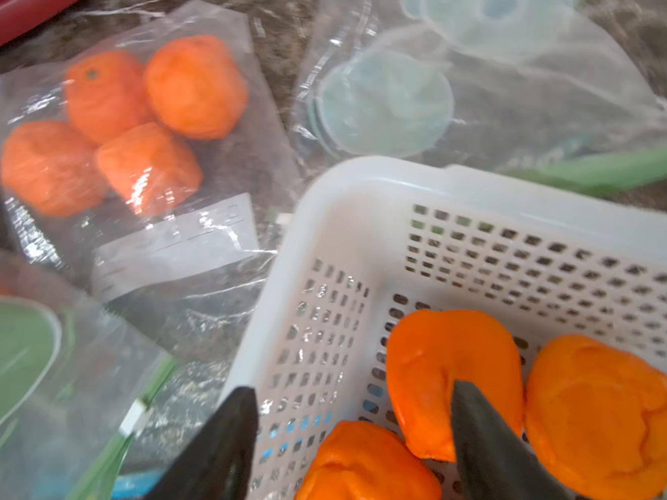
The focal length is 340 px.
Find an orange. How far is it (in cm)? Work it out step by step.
Pixel: (444, 346)
Edge pixels: (388, 389), (521, 379)
Apparent size = sqrt((521 - 388)**2 + (389 - 379)**2) = 133 px
Real size ~ 6.2 cm
Distance = focal length * real size / apparent size = 340 * 6.2 / 133 = 15.8 cm
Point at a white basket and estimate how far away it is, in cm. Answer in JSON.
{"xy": [407, 237], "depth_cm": 18.6}
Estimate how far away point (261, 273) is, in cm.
26.4
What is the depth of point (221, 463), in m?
0.07
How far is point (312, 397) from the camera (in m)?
0.18
